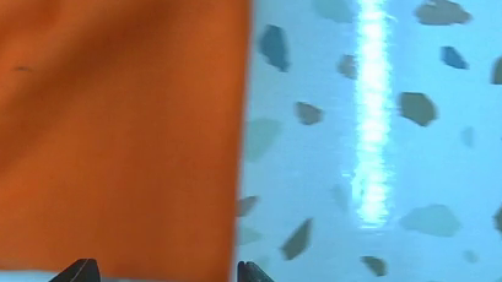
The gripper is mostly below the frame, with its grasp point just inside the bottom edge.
> how far is the hand from the orange cloth at pixel <20, 63> at the finger tips
Give it in mm. Digits only.
106
